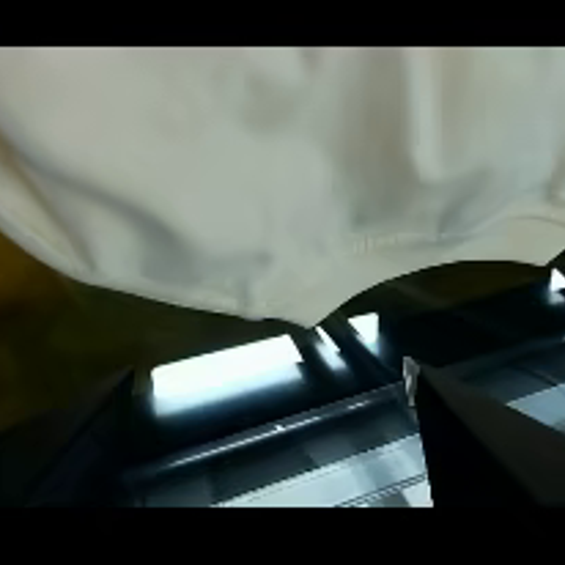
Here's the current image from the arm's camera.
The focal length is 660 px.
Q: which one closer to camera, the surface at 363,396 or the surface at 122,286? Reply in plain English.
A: Weighing the surface at 363,396 against the surface at 122,286 for camera distance, the nearer is the surface at 122,286.
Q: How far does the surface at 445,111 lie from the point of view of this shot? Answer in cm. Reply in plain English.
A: Seen from the camera, the surface at 445,111 lies at a depth of 27.5 centimetres.
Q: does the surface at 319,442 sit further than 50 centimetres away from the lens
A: no
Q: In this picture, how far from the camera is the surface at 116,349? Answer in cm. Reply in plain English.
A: The z-distance from the camera to the surface at 116,349 is 27.6 centimetres.
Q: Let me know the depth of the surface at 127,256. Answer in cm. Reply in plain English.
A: The camera is separated from the surface at 127,256 by 25.9 centimetres.
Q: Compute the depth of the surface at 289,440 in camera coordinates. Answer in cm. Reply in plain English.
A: The range from the camera to the surface at 289,440 is 34.3 centimetres.
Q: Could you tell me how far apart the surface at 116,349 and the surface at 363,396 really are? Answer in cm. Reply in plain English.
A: A straight line from the surface at 116,349 to the surface at 363,396 would be 13.8 centimetres long.
